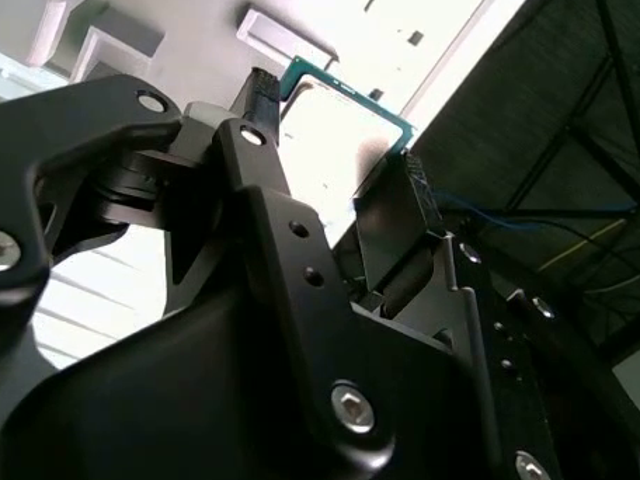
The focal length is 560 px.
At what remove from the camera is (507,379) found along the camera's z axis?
0.296 ft

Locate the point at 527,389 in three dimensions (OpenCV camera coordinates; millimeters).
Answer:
(33, 24, 91)

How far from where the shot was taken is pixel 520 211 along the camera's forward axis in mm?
1260

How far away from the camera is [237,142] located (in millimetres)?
106

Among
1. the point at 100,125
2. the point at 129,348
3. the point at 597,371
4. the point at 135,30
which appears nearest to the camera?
the point at 129,348

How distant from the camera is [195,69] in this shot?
1.052ft

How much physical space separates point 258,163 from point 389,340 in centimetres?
4.0

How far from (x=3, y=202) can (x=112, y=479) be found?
1.50 inches

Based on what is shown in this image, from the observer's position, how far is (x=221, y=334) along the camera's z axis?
76mm

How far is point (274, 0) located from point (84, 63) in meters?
0.106

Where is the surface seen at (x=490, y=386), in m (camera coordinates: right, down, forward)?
(0.026, 0.022, 0.086)

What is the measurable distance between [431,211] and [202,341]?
0.274 feet

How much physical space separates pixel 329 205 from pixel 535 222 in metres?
1.326

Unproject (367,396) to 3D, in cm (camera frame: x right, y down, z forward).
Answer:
(0.6, 2.0, 7.0)

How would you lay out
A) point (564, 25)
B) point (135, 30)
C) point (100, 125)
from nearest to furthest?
point (100, 125)
point (135, 30)
point (564, 25)

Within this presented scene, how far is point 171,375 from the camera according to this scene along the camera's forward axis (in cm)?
6.7

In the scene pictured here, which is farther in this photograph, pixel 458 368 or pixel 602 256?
pixel 602 256

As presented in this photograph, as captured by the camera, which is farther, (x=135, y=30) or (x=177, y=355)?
(x=135, y=30)

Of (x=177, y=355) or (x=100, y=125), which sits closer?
(x=177, y=355)

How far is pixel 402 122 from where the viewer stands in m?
0.151

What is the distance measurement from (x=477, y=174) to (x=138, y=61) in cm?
114.5

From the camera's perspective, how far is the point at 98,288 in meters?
0.422

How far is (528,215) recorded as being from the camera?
1.232 metres
